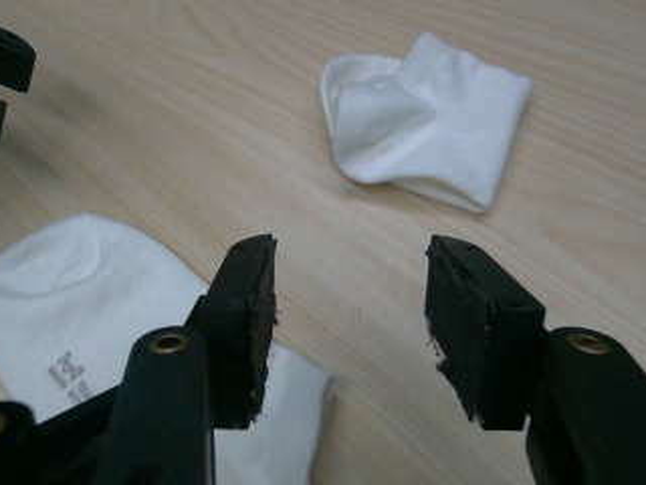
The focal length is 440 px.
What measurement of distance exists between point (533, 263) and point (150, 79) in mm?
225

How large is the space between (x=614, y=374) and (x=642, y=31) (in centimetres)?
27.0

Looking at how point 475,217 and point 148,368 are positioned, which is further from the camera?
point 475,217

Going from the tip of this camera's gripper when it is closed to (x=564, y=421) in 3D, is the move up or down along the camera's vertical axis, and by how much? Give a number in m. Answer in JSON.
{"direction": "down", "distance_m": 0.018}

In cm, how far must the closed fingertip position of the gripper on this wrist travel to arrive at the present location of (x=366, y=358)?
6.5

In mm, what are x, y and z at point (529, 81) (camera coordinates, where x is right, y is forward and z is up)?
(101, 215, 78)

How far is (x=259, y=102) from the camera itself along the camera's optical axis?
0.780 feet

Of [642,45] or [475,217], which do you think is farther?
[642,45]

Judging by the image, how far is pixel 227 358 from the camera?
0.239 ft

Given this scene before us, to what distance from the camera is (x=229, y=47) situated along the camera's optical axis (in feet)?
0.861

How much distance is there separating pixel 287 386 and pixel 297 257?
0.056 meters

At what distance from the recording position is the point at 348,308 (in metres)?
0.176

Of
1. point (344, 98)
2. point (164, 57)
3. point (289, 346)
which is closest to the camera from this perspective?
point (289, 346)

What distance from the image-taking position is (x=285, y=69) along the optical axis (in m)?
0.250

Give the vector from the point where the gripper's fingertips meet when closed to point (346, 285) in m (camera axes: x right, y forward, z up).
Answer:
(0.003, 0.068, -0.011)

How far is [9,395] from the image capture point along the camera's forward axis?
6.53 inches

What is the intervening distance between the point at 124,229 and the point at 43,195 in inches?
2.17

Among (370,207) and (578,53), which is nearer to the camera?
(370,207)

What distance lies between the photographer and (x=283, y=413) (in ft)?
0.496

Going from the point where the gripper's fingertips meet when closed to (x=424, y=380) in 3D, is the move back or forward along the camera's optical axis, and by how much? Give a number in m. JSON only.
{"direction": "forward", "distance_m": 0.048}

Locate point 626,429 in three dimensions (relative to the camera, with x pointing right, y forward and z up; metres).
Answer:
(0.036, 0.053, -0.022)

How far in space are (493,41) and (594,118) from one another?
0.239ft

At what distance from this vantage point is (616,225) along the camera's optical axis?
0.616ft

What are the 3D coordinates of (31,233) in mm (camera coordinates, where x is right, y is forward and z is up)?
(-137, 202, 4)

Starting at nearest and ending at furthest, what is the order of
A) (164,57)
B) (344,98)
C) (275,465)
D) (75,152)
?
1. (275,465)
2. (344,98)
3. (75,152)
4. (164,57)

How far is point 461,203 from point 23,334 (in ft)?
0.634

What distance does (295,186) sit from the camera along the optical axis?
0.680 ft
